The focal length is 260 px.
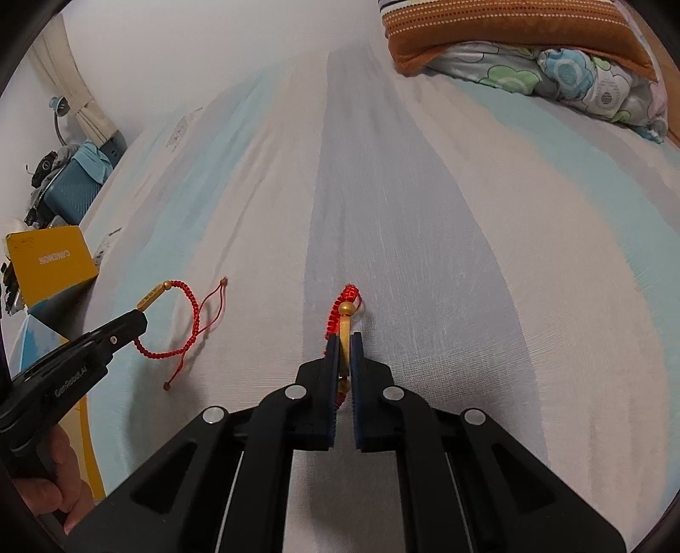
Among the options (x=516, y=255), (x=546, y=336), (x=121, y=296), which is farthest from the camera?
(x=121, y=296)

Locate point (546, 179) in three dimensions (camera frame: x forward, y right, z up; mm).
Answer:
(213, 221, 108)

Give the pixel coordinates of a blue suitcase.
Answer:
(74, 187)

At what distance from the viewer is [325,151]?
332 mm

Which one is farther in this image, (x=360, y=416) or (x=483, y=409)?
(x=483, y=409)

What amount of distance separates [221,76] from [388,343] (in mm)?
1124

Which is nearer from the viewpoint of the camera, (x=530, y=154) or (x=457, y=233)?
(x=457, y=233)

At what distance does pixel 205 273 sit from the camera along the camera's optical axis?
242 millimetres

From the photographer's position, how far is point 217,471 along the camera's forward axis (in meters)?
0.045

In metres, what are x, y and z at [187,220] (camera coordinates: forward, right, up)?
(0.322, -0.231, 0.082)

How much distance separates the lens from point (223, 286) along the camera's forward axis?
22.3cm

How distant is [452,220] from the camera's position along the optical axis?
0.208 m

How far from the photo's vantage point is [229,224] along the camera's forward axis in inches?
11.09

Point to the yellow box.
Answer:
(51,263)

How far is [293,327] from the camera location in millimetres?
184

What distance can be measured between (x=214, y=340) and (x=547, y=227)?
30.3 centimetres

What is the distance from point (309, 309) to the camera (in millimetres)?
190

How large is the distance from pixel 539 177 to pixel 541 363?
0.681ft

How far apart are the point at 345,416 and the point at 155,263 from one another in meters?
0.310
